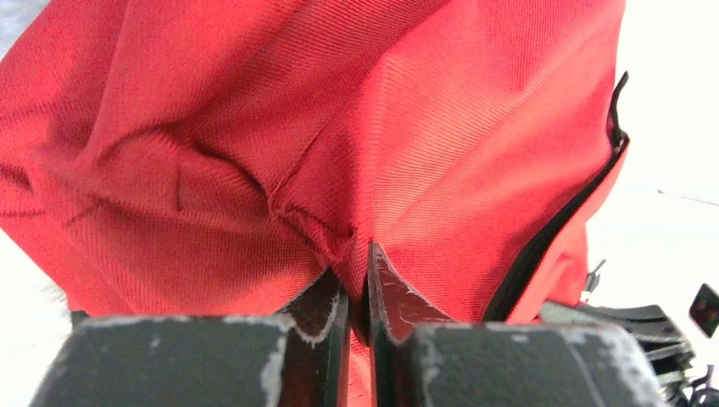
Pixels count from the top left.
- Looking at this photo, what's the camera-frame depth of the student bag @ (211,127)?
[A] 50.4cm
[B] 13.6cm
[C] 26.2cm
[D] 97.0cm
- B
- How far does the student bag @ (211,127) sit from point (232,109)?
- 1.0cm.
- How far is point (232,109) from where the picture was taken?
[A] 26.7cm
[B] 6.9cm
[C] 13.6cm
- C
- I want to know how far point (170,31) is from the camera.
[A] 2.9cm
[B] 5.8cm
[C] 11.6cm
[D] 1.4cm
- C
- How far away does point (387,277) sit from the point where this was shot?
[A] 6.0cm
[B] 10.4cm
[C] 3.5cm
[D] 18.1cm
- B
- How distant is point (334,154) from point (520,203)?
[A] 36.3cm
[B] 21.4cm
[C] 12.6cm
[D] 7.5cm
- C
